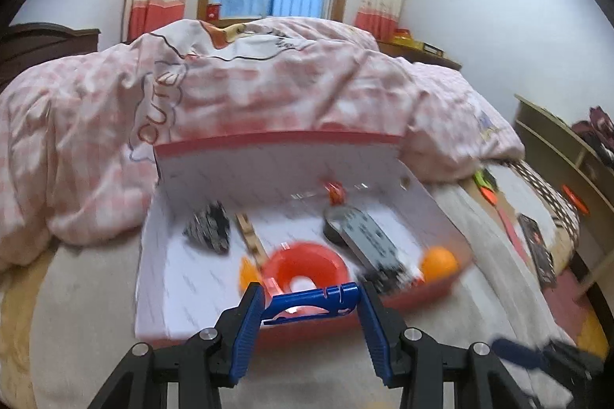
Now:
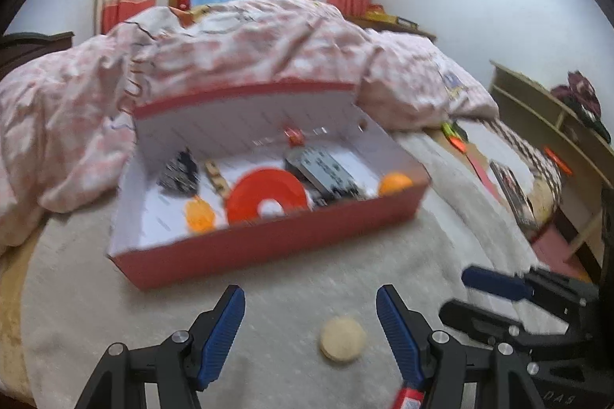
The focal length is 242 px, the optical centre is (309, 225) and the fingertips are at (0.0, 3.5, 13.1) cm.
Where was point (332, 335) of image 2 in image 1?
out of view
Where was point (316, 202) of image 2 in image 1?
[360, 278]
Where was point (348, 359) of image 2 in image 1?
out of view
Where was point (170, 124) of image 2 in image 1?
[198, 165]
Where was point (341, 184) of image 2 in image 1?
[386, 259]
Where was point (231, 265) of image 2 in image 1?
[269, 346]
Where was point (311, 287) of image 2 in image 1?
[351, 370]
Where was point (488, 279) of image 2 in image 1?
[511, 350]
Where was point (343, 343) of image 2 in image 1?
out of view
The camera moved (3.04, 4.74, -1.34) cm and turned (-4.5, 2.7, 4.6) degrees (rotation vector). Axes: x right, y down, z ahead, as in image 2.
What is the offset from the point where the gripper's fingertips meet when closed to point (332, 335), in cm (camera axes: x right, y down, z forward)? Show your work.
Match in image 1: out of view, so can't triangulate
Depth by eye ~ 14.7 cm
Right of the camera ~ 1.5 cm
Down from the camera ~ 7.3 cm
Offset = (right, down, depth) - fingertips = (1.5, 7.3, 14.7) - (0.0, 3.5, 13.1) = (1.5, 3.8, 1.6) cm
Between the fingers? no
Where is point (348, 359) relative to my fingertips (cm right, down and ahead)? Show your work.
Match in image 1: out of view, so can't triangulate
Depth by eye ~ 13.8 cm
Right of the camera ~ 2.6 cm
Down from the camera ~ 8.7 cm
Offset = (right, down, depth) - fingertips = (2.6, 8.7, 13.8) - (0.0, 3.5, 13.1) = (2.6, 5.2, 0.7) cm
Between the fingers? no
